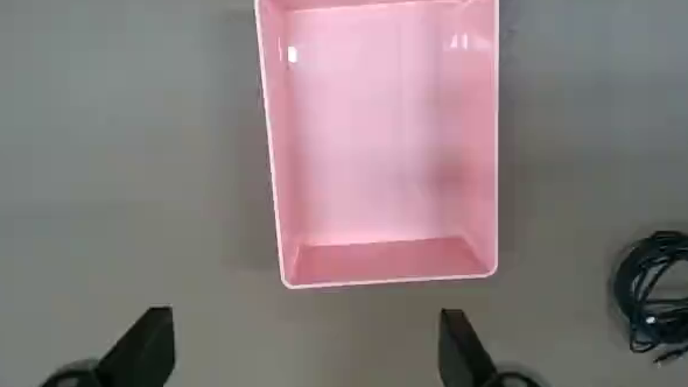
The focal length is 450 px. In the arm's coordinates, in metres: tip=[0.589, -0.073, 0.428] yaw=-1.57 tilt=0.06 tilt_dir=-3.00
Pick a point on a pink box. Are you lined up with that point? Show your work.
Pink box: pixel (379, 69)
Going straight down, the gripper lands at: (329, 148)
Error right in the picture ≈ 0.062 m
Error up in the picture ≈ 0.098 m
Picture right, in the arm's axes = (cos(yaw), sin(yaw)) = (cos(-1.57), sin(-1.57)) = (0.001, -1.000)
Picture up, in the arm's axes = (-sin(yaw), cos(yaw)) = (1.000, 0.001)
Move = error right × picture right + error up × picture up = 0.062 × (0.001, -1.000) + 0.098 × (1.000, 0.001) = (0.098, -0.062) m
New position = tip + move = (0.589, -0.073) + (0.098, -0.062) = (0.687, -0.135) m
Length of the move = √(0.098² + (-0.062)²) = 0.116 m
Lined up (within 0.02 m)? 0.116 ≥ 0.02, so no
